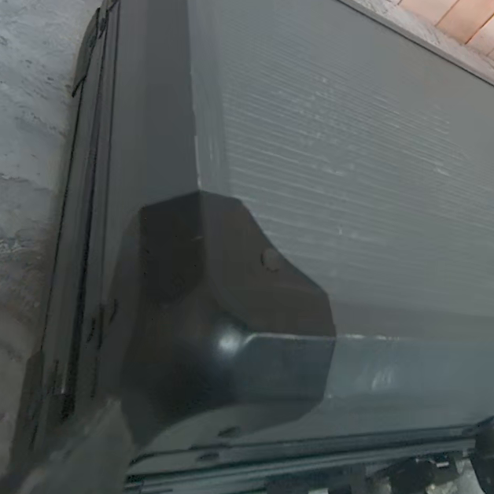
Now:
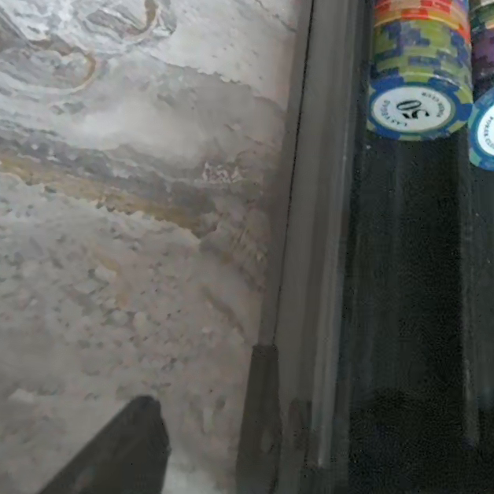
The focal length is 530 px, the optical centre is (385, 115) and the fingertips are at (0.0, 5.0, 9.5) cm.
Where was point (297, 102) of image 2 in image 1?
[65, 186]
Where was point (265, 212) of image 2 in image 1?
[41, 272]
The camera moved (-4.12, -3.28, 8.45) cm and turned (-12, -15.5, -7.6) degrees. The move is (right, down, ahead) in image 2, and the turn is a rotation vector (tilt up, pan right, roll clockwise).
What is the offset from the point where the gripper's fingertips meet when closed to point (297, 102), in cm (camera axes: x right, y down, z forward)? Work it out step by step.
In image 1: (65, 186)
Lens distortion: small, but non-square pixels can throw off triangulation
Estimated depth ≈ 16.7 cm
Right of the camera = (x − centre x) × depth ÷ focal length = (297 − 385) × 16.7 ÷ 530 = -2.8 cm
Down from the camera = (y − centre y) × depth ÷ focal length = (102 − 115) × 16.7 ÷ 530 = -0.4 cm
From the fingertips = (right, down, depth) − fingertips = (-2.8, -0.4, 16.7) − (0.0, 5.0, 9.5) = (-2.8, -5.4, 7.2) cm
Would the fingertips close on that exact spot? no
